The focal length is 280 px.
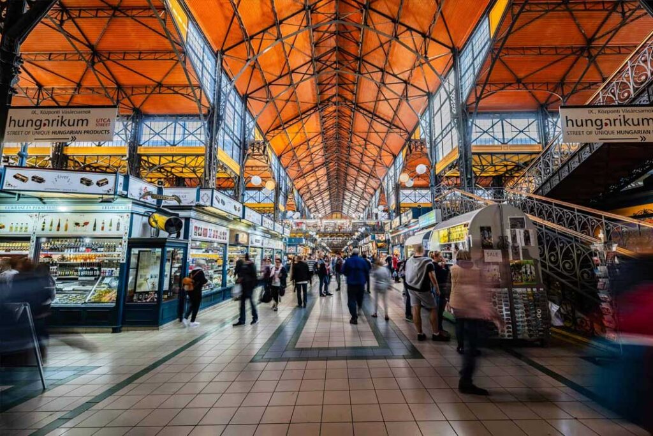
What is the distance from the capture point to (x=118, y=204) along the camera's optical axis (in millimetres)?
6855

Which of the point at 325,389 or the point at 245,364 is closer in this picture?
the point at 325,389

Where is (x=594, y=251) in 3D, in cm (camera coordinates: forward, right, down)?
(540, 519, 64)

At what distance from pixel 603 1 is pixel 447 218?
9.98 m

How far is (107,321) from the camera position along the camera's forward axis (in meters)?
6.39

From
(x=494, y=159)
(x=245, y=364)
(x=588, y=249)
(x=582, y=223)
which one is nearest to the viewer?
(x=245, y=364)

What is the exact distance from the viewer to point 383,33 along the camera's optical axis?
42.8 ft

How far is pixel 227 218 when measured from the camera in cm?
1110

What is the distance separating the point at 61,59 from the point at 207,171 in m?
7.90

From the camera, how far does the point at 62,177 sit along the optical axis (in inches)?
248

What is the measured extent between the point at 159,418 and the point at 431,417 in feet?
9.19

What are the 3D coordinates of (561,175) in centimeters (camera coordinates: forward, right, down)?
(823, 693, -124)

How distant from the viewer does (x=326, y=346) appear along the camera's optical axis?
5141 mm

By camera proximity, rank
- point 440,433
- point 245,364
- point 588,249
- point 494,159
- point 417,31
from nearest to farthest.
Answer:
point 440,433 → point 245,364 → point 588,249 → point 417,31 → point 494,159

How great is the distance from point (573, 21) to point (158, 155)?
19.9m

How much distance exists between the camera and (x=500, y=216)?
537cm

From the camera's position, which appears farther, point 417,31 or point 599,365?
point 417,31

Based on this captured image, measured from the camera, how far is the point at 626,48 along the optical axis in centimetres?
1245

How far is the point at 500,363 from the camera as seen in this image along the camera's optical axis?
4.20 m

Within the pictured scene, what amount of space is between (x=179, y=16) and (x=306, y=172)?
930 inches

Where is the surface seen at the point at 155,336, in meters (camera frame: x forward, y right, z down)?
(6.00, -3.68, 2.55)

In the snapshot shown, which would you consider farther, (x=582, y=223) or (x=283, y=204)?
(x=283, y=204)

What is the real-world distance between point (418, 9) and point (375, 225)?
1832 cm
